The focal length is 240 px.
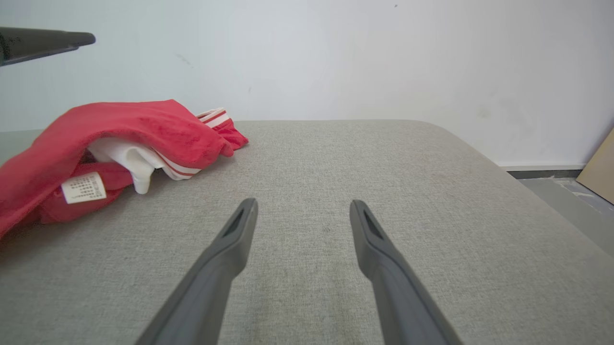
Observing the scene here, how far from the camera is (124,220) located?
7.85 inches

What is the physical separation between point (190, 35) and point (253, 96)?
19.8 centimetres

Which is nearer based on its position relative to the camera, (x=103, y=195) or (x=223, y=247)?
(x=223, y=247)

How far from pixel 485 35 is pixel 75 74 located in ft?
3.485

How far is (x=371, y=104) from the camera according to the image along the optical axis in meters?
0.679

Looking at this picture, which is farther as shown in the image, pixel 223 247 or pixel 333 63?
pixel 333 63

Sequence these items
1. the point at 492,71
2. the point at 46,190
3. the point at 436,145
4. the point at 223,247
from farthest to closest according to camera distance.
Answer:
the point at 492,71 > the point at 436,145 > the point at 46,190 > the point at 223,247

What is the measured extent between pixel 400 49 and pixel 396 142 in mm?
386

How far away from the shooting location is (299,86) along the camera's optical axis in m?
0.638

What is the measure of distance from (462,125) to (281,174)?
2.391ft

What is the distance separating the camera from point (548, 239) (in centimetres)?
20.6

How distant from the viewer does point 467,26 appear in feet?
1.901

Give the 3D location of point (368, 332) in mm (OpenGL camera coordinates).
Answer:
(39, -98, -143)

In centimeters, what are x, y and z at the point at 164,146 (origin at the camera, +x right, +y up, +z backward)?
(-12.6, 2.3, -21.2)

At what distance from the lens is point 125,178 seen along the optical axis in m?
0.217

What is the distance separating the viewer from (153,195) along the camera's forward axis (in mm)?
224

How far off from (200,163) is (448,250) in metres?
0.244

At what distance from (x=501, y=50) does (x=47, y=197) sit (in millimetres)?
930

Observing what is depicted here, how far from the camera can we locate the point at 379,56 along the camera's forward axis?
0.607 metres

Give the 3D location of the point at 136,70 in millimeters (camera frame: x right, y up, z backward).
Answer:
(-423, 258, -583)

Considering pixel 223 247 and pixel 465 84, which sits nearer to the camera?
pixel 223 247

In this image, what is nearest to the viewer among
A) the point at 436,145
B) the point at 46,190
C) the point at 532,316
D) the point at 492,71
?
the point at 532,316

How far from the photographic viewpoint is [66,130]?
0.188 meters
